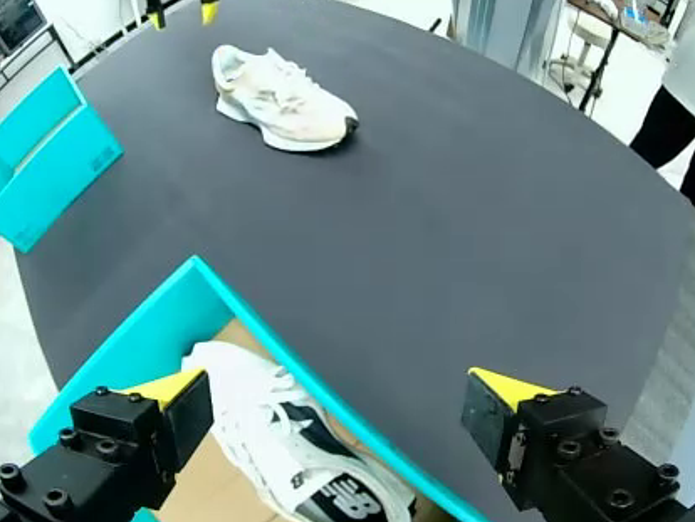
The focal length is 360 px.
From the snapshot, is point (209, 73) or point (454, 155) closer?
point (454, 155)

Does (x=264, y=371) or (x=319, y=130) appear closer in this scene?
(x=264, y=371)

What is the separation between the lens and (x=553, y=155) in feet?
1.627

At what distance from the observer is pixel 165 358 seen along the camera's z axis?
354mm

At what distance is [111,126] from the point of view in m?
0.614

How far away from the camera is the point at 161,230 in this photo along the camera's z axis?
48.3 cm

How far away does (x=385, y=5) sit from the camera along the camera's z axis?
210.3 cm

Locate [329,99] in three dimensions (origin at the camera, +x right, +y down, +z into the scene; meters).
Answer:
(-0.025, -0.232, 0.476)

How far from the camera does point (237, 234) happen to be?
471mm

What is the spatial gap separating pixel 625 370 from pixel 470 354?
0.232 meters

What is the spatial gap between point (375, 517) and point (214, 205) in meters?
0.454

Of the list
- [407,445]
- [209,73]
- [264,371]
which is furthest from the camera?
[209,73]

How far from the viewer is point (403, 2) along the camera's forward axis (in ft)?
6.954

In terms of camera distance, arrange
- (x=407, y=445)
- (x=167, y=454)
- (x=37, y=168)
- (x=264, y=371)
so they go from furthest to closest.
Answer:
(x=37, y=168) → (x=407, y=445) → (x=264, y=371) → (x=167, y=454)

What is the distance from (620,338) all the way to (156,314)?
553 millimetres

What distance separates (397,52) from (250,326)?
0.618 m

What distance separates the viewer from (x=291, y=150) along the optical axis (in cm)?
51.4

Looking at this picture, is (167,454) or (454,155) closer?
(167,454)

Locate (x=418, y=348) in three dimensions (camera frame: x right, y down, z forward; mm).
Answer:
(81, 100, 392)

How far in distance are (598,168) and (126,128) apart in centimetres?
90.9

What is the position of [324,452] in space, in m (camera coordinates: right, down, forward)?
(-0.018, 0.160, 0.265)

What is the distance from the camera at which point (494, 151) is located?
50.3cm

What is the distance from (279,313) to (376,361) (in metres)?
0.129
